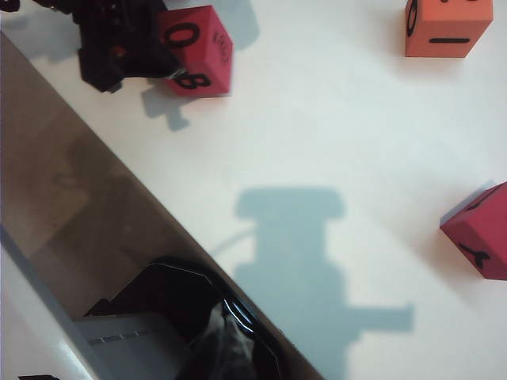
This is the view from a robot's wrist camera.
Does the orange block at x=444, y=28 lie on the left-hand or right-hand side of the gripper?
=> right
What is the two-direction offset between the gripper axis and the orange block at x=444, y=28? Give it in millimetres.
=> 148 right; 42 up
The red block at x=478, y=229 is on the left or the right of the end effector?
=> right
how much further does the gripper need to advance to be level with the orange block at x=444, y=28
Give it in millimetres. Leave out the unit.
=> 243
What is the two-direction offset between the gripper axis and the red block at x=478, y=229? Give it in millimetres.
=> 151 right; 66 down
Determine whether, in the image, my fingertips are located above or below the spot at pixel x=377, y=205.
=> below
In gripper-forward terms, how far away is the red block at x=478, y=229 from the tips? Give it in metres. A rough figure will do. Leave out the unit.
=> 0.13
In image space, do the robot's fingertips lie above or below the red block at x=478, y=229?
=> below
